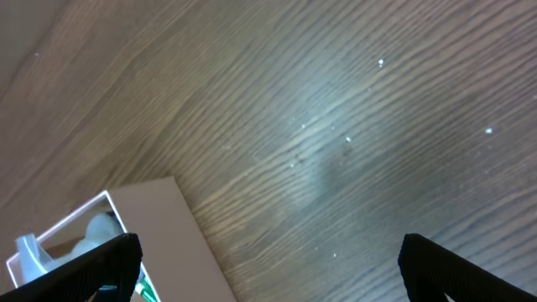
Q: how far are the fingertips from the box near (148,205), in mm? It measures 246 mm.
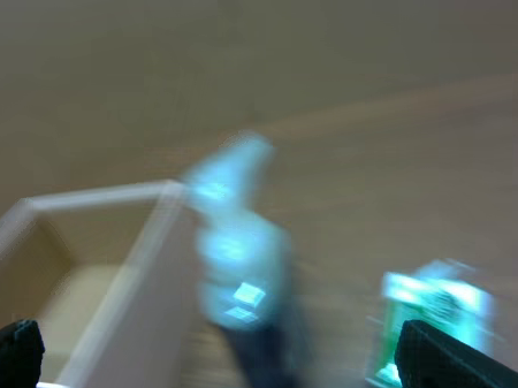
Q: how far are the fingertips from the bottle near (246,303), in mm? It measures 114 mm.
